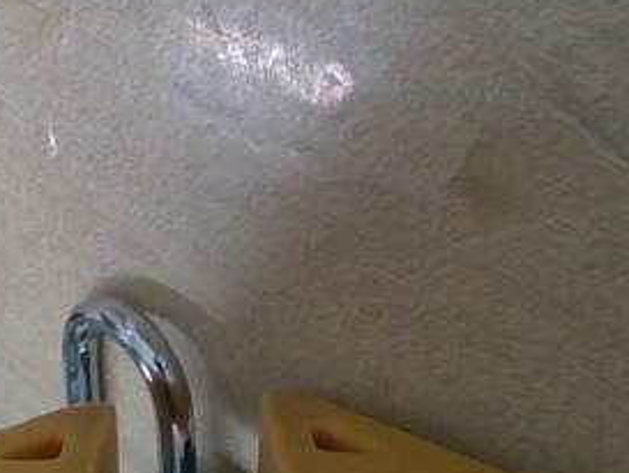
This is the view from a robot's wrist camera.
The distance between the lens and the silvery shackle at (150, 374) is 99 millimeters.
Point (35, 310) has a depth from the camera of 112 millimeters.
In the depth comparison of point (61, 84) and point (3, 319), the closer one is point (61, 84).
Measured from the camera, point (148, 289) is 99 millimeters away.
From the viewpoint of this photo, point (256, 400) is 98 millimeters away.
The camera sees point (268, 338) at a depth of 93 millimeters.
